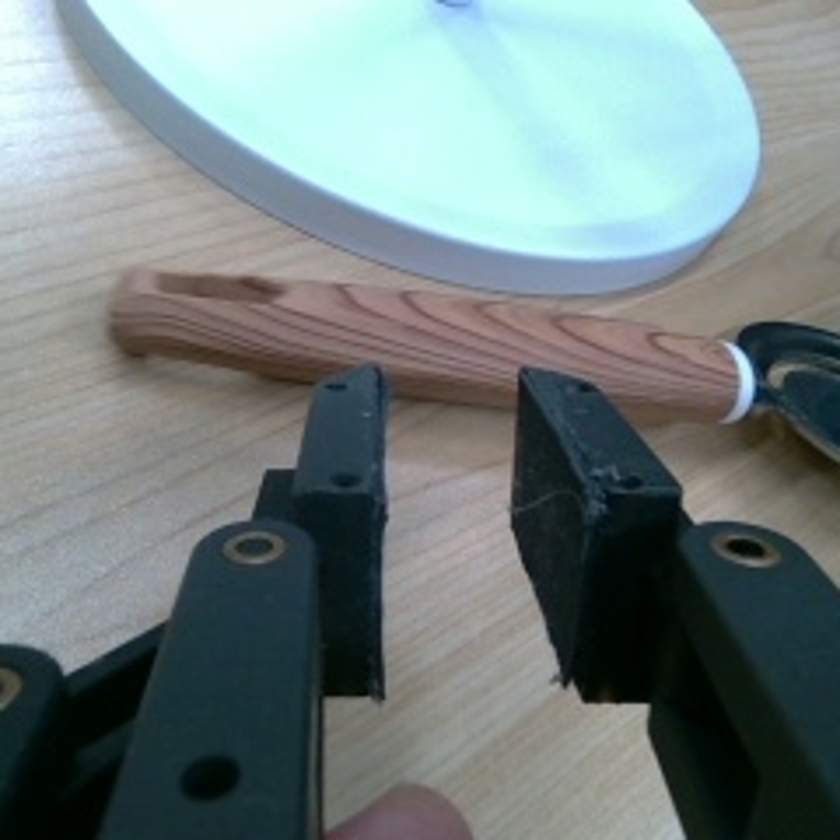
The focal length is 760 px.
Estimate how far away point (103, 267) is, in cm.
14.1
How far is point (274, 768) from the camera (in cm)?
4.9
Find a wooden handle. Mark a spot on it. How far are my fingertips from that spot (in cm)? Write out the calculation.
Where the fingertips would meet: at (442, 433), depth: about 11.2 cm
Wooden handle: at (421, 334), depth: about 12.6 cm
Forward = object depth - fingertip depth = 12.6 - 11.2 = 1.4 cm
Right of the fingertips: about -0.2 cm
Down from the fingertips: about -1.6 cm
Total distance = sqrt(forward^2 + right^2 + down^2) = sqrt(1.4^2 + (-0.2)^2 + (-1.6)^2) = 2.1 cm
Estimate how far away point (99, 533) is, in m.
0.115
